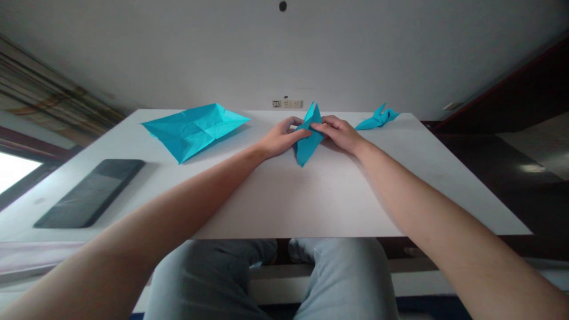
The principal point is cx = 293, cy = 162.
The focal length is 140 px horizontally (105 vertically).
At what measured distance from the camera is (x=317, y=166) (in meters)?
0.307

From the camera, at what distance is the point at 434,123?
1.364 meters

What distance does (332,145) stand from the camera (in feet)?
1.109

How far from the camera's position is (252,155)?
0.258 metres

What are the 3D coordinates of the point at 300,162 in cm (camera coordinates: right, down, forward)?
(1.6, 0.0, 30.7)

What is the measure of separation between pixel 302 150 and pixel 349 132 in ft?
0.364

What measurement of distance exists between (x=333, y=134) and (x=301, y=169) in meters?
0.117

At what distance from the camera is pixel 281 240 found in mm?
692

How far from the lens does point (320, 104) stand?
1185 mm

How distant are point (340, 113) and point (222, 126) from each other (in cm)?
115.7

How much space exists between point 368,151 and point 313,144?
0.367ft

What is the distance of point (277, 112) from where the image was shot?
478 millimetres

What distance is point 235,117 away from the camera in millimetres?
359

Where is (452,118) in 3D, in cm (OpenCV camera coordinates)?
(144.6, -53.1, 124.9)

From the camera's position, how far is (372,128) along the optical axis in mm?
401

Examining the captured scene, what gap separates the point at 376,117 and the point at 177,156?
0.522 metres

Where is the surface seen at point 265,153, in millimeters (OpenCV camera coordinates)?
(-56, -24, 272)

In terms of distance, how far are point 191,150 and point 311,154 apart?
279 millimetres

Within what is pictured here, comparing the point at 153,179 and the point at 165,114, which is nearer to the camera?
the point at 153,179
